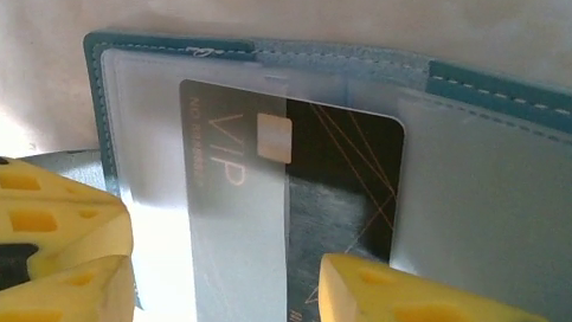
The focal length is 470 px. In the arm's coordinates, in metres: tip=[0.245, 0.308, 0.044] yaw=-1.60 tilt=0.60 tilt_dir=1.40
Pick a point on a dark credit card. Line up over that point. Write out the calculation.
Dark credit card: at (319, 167)
Where the gripper would land: (290, 209)
Offset right in the picture ≈ 0.007 m
Offset up in the picture ≈ 0.013 m
Picture right, in the arm's axes = (cos(yaw), sin(yaw)) = (cos(-1.60), sin(-1.60)) = (-0.029, -1.000)
Picture up, in the arm's axes = (-sin(yaw), cos(yaw)) = (1.000, -0.029)
Move = offset right × picture right + offset up × picture up = 0.007 × (-0.029, -1.000) + 0.013 × (1.000, -0.029) = (0.013, -0.007) m
Target = tip + move = (0.245, 0.308) + (0.013, -0.007) = (0.258, 0.301) m
Distance to move = √(0.013² + (-0.007)²) = 0.015 m
Lined up before the move (within 0.02 m)? 0.015 < 0.02, so yes
